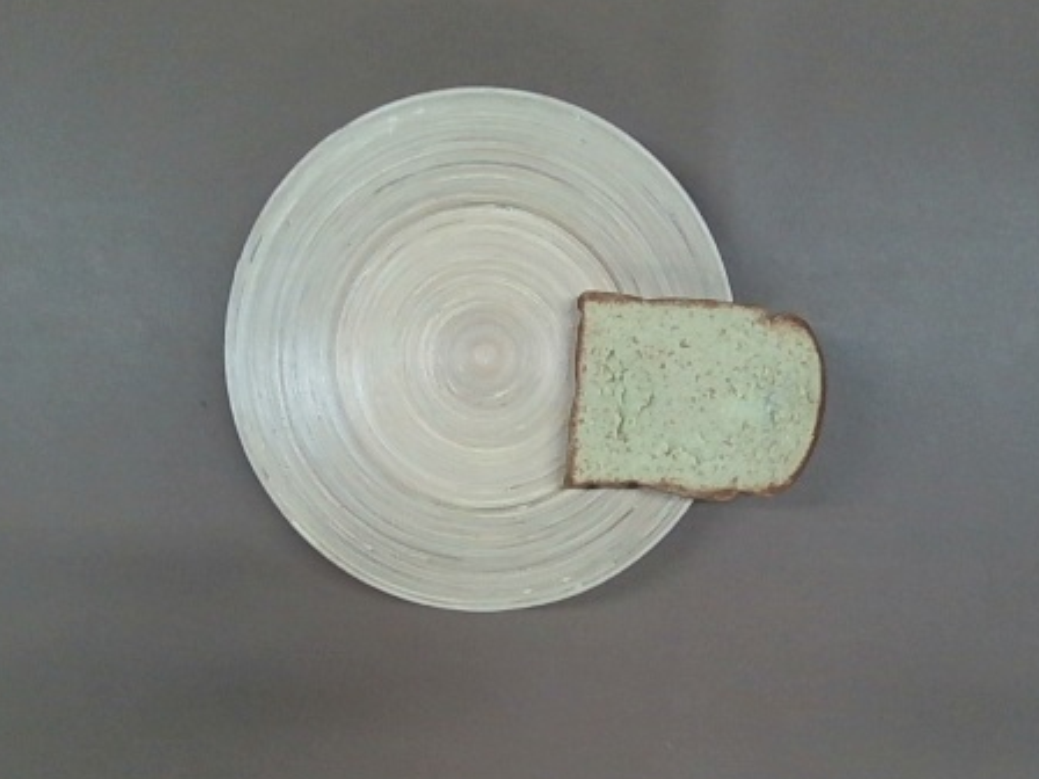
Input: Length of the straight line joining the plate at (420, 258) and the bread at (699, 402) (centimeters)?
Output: Roughly 18.8 cm.
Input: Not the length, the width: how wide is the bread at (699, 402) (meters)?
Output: That'd be about 0.138 m.
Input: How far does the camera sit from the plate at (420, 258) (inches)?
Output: It's 21.3 in away.
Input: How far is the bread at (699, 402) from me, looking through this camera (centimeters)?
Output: 50.6 cm.
